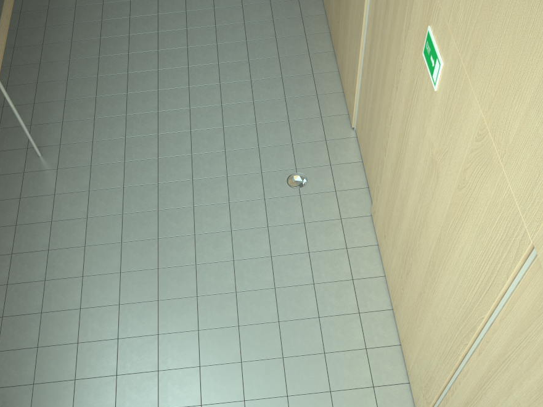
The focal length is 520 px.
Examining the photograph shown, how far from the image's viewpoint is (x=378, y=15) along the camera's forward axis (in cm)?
437

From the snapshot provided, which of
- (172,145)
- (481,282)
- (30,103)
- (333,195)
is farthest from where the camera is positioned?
(30,103)

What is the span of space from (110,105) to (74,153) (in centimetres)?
71

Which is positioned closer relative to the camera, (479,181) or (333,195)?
(479,181)

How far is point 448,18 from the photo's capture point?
284cm

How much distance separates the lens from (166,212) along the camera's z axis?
4.93 metres

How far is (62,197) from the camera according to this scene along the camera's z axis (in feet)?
16.8

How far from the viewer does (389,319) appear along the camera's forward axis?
4.06m

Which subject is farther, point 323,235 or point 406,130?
point 323,235

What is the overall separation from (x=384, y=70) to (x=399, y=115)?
23.4 inches

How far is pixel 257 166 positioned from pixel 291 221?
730mm

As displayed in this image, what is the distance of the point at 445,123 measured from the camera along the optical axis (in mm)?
2887

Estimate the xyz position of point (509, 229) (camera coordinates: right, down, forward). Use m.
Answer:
(0.95, 0.10, 2.15)

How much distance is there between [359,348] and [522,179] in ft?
7.21

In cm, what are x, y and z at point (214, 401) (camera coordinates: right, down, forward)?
(-42, 142, 366)

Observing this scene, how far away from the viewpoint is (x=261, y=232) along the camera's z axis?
472 centimetres

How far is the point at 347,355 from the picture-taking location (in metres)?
3.86

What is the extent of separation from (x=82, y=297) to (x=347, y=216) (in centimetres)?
237

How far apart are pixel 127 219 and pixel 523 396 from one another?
3.75m

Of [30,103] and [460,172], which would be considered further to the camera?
[30,103]

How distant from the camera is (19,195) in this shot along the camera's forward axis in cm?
516

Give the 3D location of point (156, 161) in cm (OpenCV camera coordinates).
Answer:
(-109, -37, 536)

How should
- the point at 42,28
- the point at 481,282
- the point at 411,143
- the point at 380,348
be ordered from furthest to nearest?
the point at 42,28, the point at 380,348, the point at 411,143, the point at 481,282
